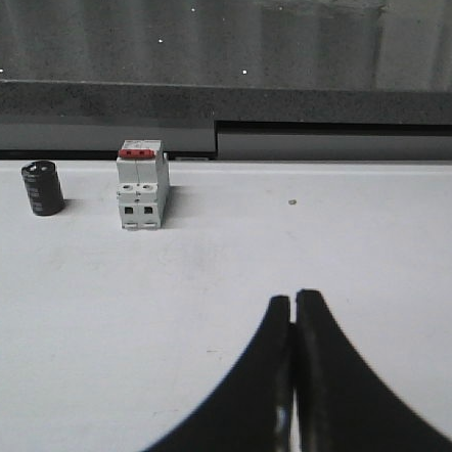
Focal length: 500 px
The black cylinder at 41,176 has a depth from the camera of 47.1 centimeters.
